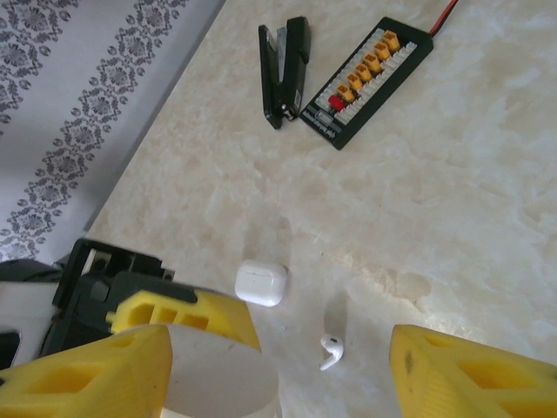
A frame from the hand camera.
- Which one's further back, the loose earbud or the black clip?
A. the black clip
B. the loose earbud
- A
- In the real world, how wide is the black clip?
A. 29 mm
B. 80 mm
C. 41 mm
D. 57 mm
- D
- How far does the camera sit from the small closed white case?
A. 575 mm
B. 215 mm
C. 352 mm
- C
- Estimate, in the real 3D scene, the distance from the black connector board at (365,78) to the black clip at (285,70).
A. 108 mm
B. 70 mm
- A
